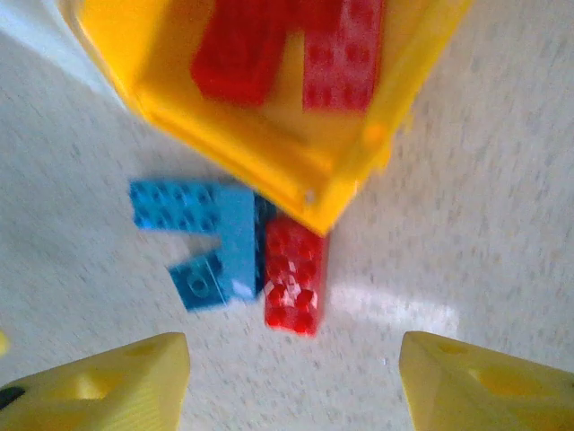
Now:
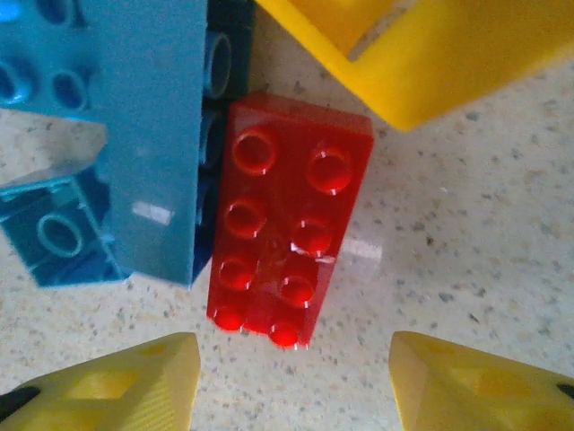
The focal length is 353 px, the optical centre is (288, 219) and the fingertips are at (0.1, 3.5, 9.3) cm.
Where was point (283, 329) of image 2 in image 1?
[299, 325]
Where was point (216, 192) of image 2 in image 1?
[264, 262]
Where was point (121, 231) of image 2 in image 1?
[226, 281]
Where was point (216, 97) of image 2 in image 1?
[259, 223]
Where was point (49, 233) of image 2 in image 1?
[193, 286]
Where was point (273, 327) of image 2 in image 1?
[295, 324]
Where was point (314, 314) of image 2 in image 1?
[315, 317]
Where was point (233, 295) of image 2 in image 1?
[275, 309]
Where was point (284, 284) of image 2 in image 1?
[296, 301]
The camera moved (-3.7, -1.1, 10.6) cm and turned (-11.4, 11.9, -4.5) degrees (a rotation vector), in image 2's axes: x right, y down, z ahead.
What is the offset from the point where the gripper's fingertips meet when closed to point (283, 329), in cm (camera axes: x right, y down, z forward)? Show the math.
In image 1: (299, 325)
Lens distortion: small
Corrected for the turn = (299, 325) rotated by (11.4, -11.9, 4.5) degrees = (220, 250)
Shift in y = 250 - 329 = -79 px
Pixels from centre = 250 - 219 = 31 px
Depth = (focal length * move down - pixels from centre * move ahead) / shift = (353 * (-1.1) - 31 * 10.6) / (-79) = (-388.3 - 328.6) / (-79) = -716.9 / (-79) = 9.1 cm
Right of the camera = (x - centre x) * depth / focal length = (283 - 288) * 9.1 / 353 = -0.1 cm
Down from the camera = (y - centre y) * depth / focal length = (329 - 219) * 9.1 / 353 = 2.8 cm
From the fingertips = (right, down, depth) - fingertips = (-0.1, 2.8, 9.1) - (0.1, 3.5, 9.3) = (-0.2, -0.7, -0.2) cm
Between the fingers? yes
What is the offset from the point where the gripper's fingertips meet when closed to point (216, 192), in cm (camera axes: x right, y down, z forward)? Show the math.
In image 1: (264, 262)
Lens distortion: small
Corrected for the turn = (264, 262) rotated by (11.4, -11.9, 4.5) degrees = (188, 187)
Shift in x = 188 - 216 = -28 px
Pixels from centre = 188 - 288 = -100 px
Depth = (focal length * move right - pixels from centre * move ahead) / shift = (353 * (-3.7) - (-100) * 10.6) / (-28) = (-1306.1 - (-1060)) / (-28) = -246.1 / (-28) = 8.8 cm
Right of the camera = (x - centre x) * depth / focal length = (216 - 288) * 8.8 / 353 = -1.8 cm
Down from the camera = (y - centre y) * depth / focal length = (192 - 219) * 8.8 / 353 = -0.7 cm
From the fingertips = (right, down, depth) - fingertips = (-1.8, -0.7, 8.8) - (0.1, 3.5, 9.3) = (-1.9, -4.2, -0.5) cm
Between the fingers? no
